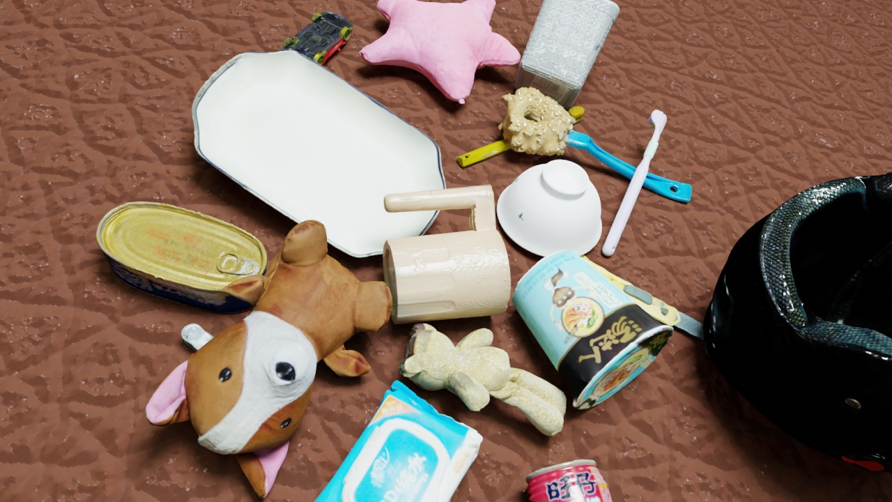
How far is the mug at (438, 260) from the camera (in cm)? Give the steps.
Edges: (447, 188), (447, 319)
True span across the view ≈ 12.3 cm
Span in pixels = 319 - 188 = 131 px
Focal length ≈ 640 px
Depth = focal length * true span / span in pixels = 640 * 12.3 / 131 = 60.1 cm
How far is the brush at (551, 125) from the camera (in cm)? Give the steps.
Edges: (498, 126), (692, 187)
True span across the view ≈ 23.8 cm
Span in pixels = sqrt((692 - 498)^2 + (187 - 126)^2) = 203 px
Depth = focal length * true span / span in pixels = 640 * 23.8 / 203 = 75.0 cm
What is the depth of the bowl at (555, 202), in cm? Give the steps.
Edges: (496, 207), (601, 207)
True span across the view ≈ 11.1 cm
Span in pixels = 601 - 496 = 105 px
Depth = focal length * true span / span in pixels = 640 * 11.1 / 105 = 67.7 cm
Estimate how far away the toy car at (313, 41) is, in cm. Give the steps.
Edges: (282, 48), (352, 25)
True span across the view ≈ 8.9 cm
Span in pixels = sqrt((352 - 282)^2 + (48 - 25)^2) = 74 px
Depth = focal length * true span / span in pixels = 640 * 8.9 / 74 = 77.0 cm
